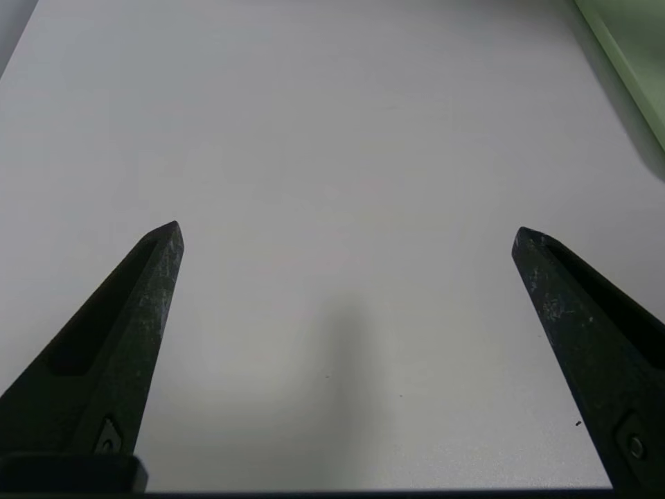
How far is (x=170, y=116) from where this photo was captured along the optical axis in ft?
0.96

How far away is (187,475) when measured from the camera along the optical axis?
0.18 m

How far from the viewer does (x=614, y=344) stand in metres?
0.09

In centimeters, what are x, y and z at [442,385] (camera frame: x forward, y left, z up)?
(19.7, -4.8, -6.0)

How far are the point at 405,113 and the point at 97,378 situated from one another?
253 mm

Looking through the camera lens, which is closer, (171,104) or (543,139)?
(543,139)

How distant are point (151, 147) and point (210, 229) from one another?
0.08 metres

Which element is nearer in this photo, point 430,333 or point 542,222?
point 430,333

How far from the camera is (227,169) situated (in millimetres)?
265

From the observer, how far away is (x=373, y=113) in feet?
0.94

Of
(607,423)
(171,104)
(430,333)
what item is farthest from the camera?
(171,104)

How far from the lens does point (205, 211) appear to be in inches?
9.84

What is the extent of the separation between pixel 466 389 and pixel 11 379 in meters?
0.21

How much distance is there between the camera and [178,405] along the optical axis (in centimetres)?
19.6

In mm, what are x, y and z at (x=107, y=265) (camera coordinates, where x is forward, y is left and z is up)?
(234, 121, -9)

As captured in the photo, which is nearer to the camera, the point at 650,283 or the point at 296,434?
the point at 296,434

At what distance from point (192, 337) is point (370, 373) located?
86 millimetres

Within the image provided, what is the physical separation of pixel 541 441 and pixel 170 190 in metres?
0.23

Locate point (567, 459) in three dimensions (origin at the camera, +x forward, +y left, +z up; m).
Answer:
(0.181, -0.094, -0.084)

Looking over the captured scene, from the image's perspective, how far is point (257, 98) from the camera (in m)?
0.30

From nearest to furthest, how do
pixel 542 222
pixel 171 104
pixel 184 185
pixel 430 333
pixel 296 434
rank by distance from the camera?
pixel 296 434 → pixel 430 333 → pixel 542 222 → pixel 184 185 → pixel 171 104

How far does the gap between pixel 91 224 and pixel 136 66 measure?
0.459ft

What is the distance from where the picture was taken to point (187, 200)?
0.26 metres
